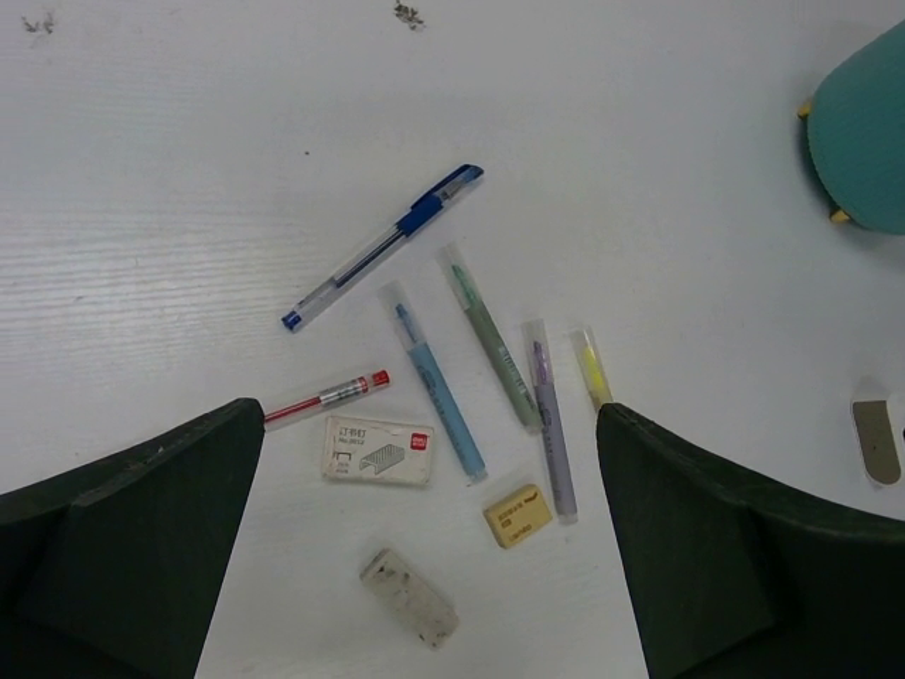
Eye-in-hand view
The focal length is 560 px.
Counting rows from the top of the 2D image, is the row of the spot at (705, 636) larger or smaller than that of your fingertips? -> Larger
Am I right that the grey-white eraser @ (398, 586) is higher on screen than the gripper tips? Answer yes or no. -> No
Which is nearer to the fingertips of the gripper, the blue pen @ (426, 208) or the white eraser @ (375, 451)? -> The white eraser
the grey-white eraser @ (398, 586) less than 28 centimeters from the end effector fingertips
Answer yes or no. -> Yes
